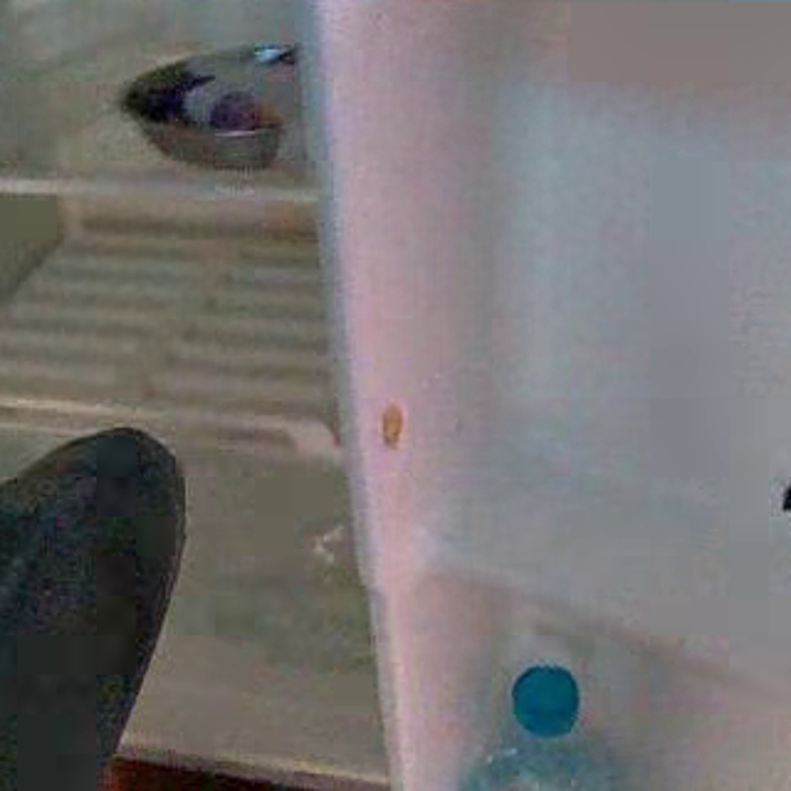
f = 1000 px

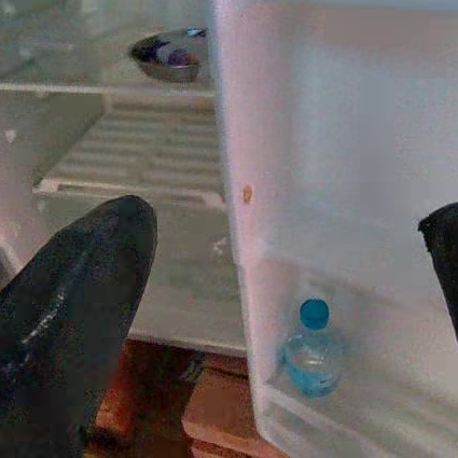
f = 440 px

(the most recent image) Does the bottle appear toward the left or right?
right

